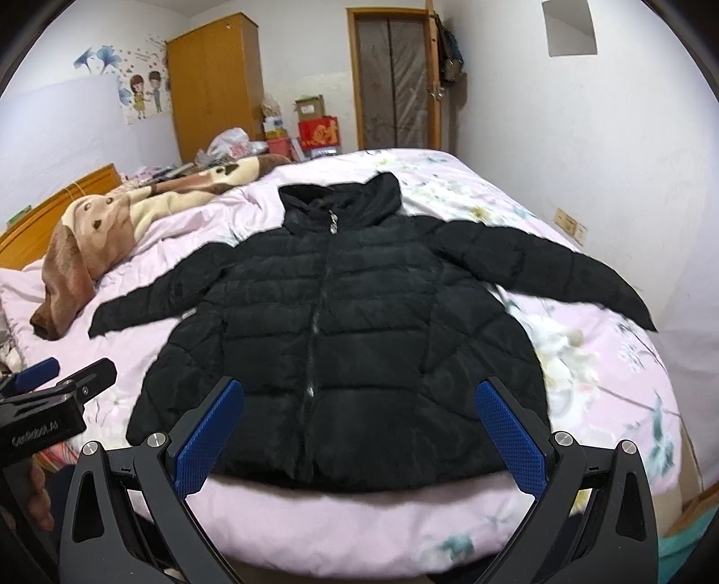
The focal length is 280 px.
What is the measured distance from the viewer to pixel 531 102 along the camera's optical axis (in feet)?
3.565

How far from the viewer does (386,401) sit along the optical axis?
0.823ft

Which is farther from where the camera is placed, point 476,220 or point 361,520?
point 476,220

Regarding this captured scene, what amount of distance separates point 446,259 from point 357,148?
8.905 ft

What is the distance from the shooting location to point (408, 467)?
197 mm

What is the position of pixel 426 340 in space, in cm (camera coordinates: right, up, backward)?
(7.4, -4.4, -30.3)

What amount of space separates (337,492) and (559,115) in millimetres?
1712

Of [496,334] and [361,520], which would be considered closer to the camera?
[361,520]

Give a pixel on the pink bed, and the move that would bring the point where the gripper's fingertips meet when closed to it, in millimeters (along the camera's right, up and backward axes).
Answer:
(360,517), offset (-1, -147, -54)

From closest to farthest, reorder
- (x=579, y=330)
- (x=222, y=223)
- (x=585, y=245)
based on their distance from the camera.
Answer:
1. (x=579, y=330)
2. (x=222, y=223)
3. (x=585, y=245)

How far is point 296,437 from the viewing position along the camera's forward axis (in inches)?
8.86

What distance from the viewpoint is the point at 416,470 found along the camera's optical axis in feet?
0.639

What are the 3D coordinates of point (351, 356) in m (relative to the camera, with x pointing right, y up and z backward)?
(-0.009, -0.060, -0.297)

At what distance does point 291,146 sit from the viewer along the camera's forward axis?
7.918 ft

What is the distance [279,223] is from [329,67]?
8.350ft

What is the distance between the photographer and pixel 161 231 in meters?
0.730

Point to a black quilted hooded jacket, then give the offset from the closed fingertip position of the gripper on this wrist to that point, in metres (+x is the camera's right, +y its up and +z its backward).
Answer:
(346, 324), offset (-0.018, 0.009, -0.207)

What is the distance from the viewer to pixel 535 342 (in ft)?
0.983

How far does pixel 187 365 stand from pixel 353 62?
3.044 metres
